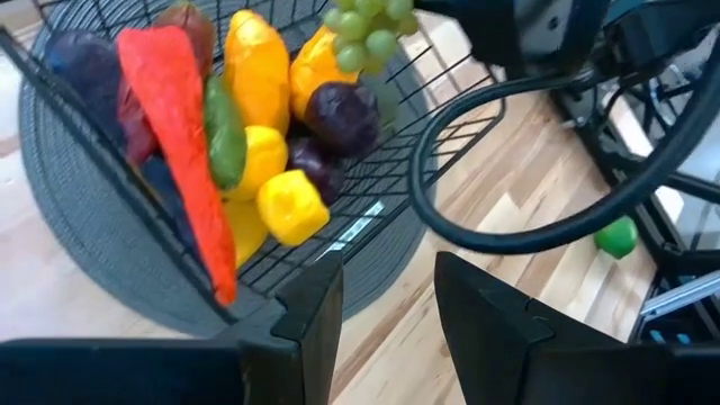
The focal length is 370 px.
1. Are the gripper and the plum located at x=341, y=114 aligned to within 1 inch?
no
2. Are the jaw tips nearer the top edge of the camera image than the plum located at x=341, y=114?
no
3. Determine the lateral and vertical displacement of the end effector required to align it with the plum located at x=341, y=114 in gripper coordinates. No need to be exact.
left: 1 inch and up: 1 inch
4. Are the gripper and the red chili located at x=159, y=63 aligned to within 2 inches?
no
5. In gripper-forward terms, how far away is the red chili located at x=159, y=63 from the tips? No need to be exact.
roughly 4 inches
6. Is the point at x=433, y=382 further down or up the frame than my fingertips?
down
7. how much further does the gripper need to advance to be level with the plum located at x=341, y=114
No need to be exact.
roughly 7 inches
